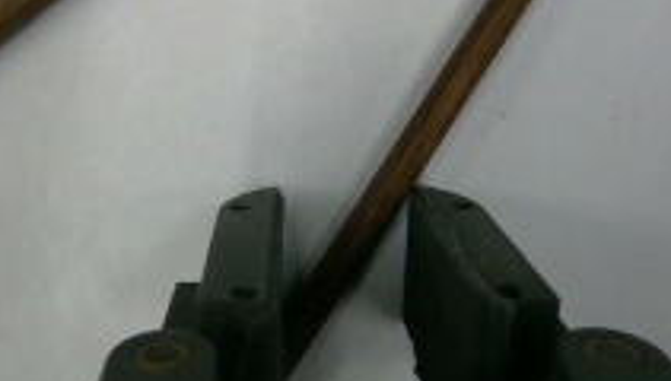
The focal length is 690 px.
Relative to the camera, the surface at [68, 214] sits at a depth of 10.6 centimeters.
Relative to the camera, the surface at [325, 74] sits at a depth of 10.6 centimeters.
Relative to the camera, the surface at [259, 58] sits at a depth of 10.4 centimeters.
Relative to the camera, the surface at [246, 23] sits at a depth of 10.3 centimeters.
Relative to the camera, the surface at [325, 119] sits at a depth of 10.7 centimeters.
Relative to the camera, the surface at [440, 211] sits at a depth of 8.8 centimeters.
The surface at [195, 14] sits 10.2 centimeters from the camera.
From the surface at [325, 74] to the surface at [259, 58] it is 1.0 centimeters.
